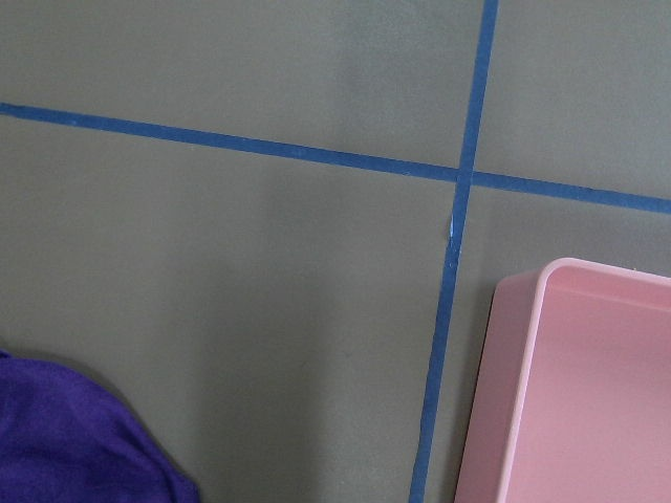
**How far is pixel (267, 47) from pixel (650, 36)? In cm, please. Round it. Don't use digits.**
Twenty-eight centimetres

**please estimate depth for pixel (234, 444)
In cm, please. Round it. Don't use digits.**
Thirty-five centimetres

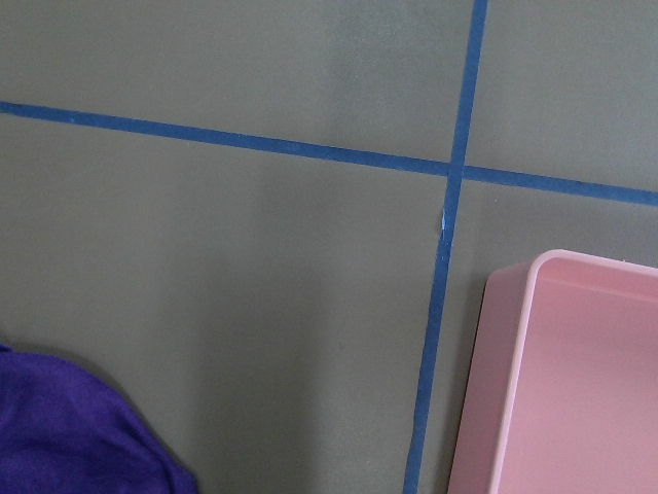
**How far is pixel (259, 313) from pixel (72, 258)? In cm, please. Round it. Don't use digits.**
Fifteen centimetres

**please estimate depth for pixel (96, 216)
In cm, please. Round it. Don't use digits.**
Thirty-six centimetres

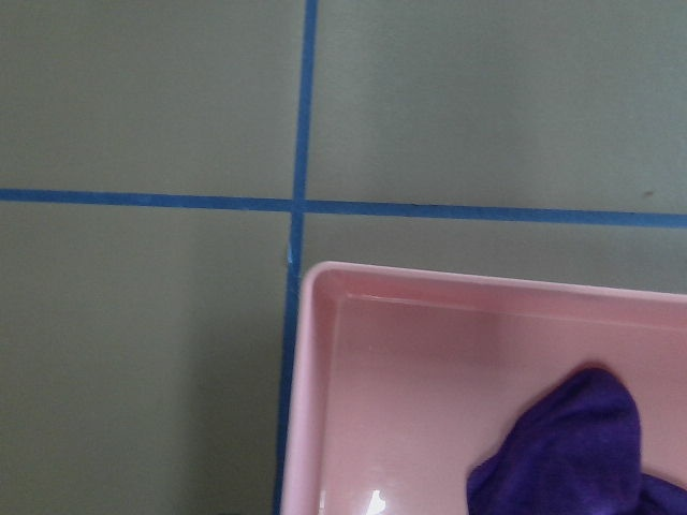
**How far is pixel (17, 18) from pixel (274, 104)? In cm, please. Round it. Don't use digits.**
Twenty-four centimetres

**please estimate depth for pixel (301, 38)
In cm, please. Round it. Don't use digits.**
Forty-one centimetres

